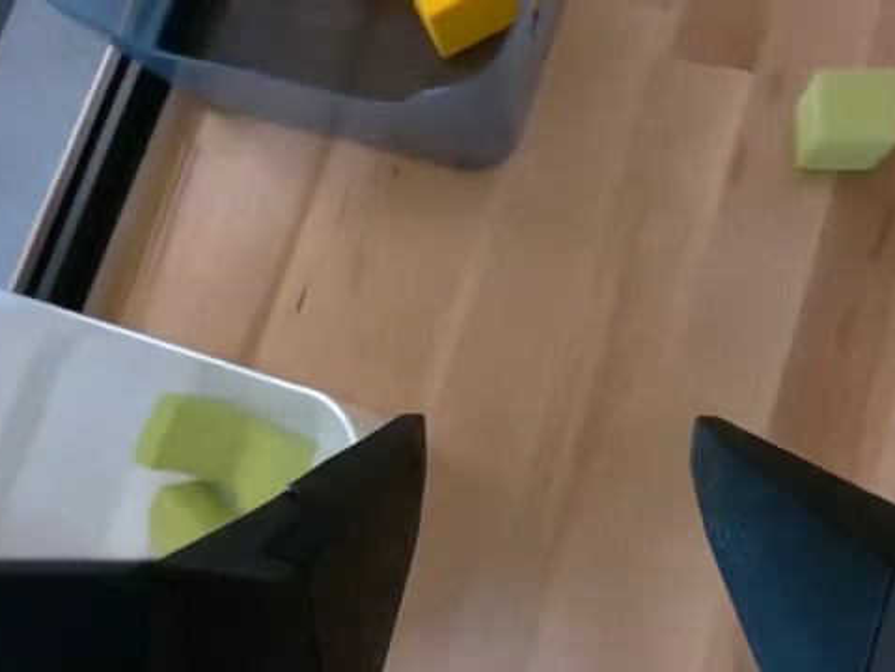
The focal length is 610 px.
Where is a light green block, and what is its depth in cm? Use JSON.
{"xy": [851, 101], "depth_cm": 23.1}
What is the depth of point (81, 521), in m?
0.272
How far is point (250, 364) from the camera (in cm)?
27.7
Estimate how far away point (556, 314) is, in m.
0.264
